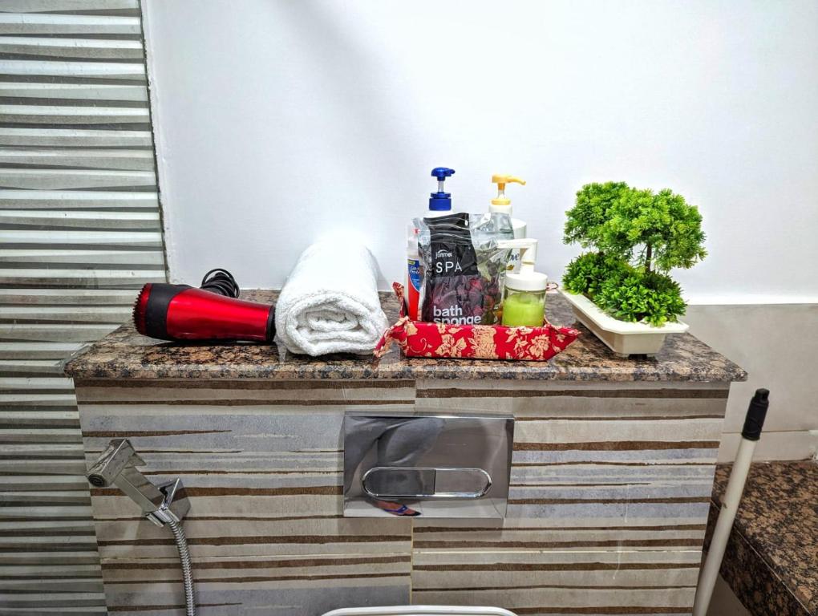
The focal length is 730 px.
**Question:** I'd like the distance from the camera to the chrome toilet flush plate located at (x=427, y=464). (in m)
**Answer:** 1.042

**Question:** Compute the norm of the vector from the white rolled towel located at (x=331, y=301) to the white planter tray located at (x=621, y=330). (in m)
**Answer:** 0.396

**Question:** What's the camera depth reading for the red hair dryer located at (x=202, y=312), in m?
**Answer:** 1.017

**Question:** If I'm looking through this camera, how far away is the white rolled towel located at (x=331, y=301), in m?
**Answer:** 0.962

**Question:** Which one is closer to the lens, the red floral fabric pouch located at (x=473, y=339) or the point at (x=232, y=67), in this image?
**Answer:** red floral fabric pouch located at (x=473, y=339)

**Question:** What depth does the camera see the white planter tray located at (x=621, y=330) at, in m?
**Answer:** 0.997

